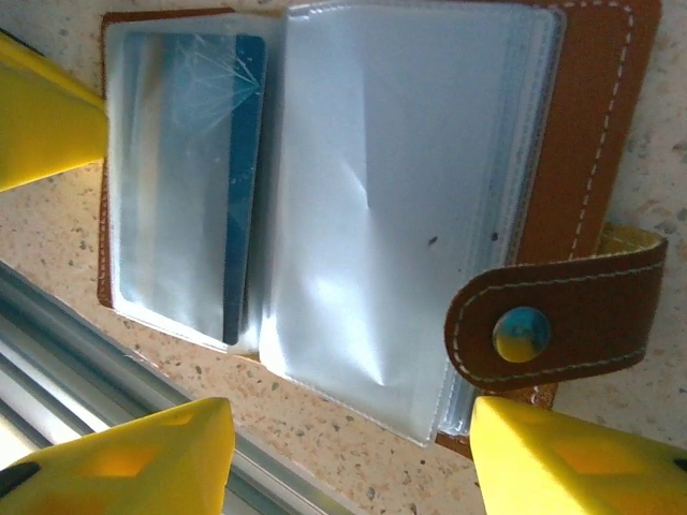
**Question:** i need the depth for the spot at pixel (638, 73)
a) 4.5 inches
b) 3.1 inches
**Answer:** b) 3.1 inches

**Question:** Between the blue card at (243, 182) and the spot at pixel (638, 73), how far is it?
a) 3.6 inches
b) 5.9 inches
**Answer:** a) 3.6 inches

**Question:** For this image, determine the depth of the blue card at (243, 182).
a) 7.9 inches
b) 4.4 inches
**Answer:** b) 4.4 inches

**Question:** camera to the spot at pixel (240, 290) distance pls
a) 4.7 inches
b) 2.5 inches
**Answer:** a) 4.7 inches

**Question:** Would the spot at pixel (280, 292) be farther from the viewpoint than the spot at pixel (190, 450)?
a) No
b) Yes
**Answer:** b) Yes

